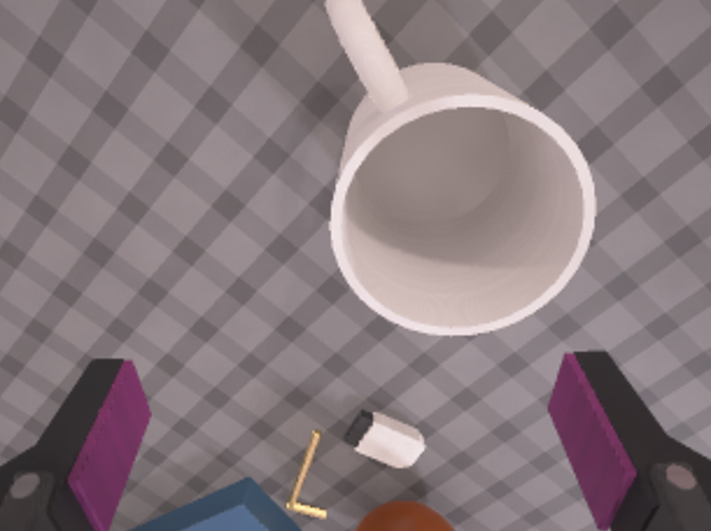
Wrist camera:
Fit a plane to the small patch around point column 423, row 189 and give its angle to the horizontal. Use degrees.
0 degrees
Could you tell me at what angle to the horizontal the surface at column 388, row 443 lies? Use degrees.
2 degrees
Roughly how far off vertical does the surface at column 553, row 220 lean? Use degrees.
0 degrees
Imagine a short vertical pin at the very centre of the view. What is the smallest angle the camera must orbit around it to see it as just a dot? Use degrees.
27 degrees
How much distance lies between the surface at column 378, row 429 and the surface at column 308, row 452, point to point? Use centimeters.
5 centimeters
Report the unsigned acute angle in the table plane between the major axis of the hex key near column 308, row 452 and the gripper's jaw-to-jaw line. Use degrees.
72 degrees
